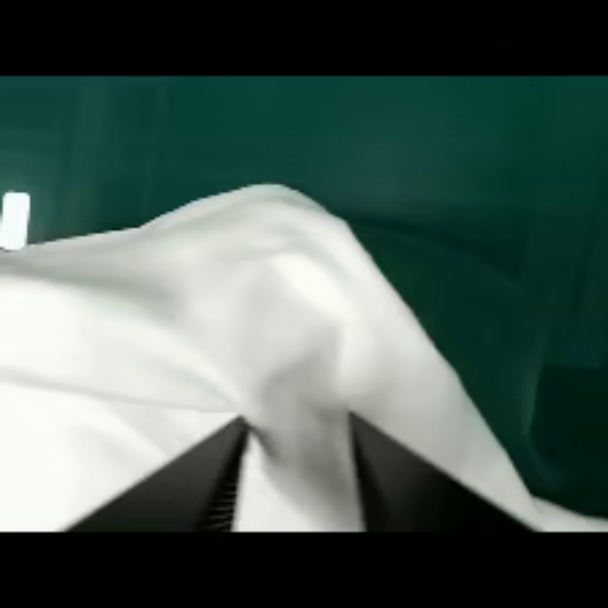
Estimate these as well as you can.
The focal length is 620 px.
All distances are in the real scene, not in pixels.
| spatial distance the spot at pixel (476, 498) to the spot at pixel (226, 408) | 99 mm |
| farthest of the spot at pixel (226, 408) and the spot at pixel (199, 508) | The spot at pixel (226, 408) |
| depth to the spot at pixel (166, 479) | 124 mm |
| less depth (the spot at pixel (392, 451) vs the spot at pixel (476, 498)) | The spot at pixel (476, 498) |
| the spot at pixel (408, 514) depth value | 110 mm |
| camera depth of the spot at pixel (177, 460) | 134 mm |
| the spot at pixel (199, 508) / the spot at pixel (408, 514) distance | 38 mm |
| the spot at pixel (177, 460) to the spot at pixel (392, 451) dist | 47 mm |
